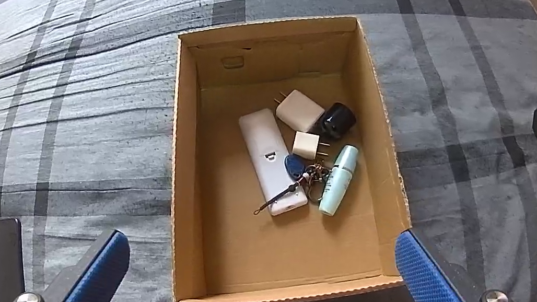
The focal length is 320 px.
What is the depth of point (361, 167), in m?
0.389
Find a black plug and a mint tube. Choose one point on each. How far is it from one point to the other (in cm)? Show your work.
Black plug: at (336, 120), depth ≈ 38.0 cm
Mint tube: at (339, 181), depth ≈ 36.2 cm
Difference in the image plane ≈ 7.0 cm
Depth difference = 38.0 - 36.2 = 1.8 cm
Straight-line distance = √(difference in the image plane² + depth difference²) = √(7.0² + 1.8²) = 7.2 cm
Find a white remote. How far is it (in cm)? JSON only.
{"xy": [266, 160], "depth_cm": 38.4}
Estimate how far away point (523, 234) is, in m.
0.317
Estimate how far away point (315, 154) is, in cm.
38.3
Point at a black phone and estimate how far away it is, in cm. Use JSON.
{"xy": [6, 259], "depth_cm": 36.3}
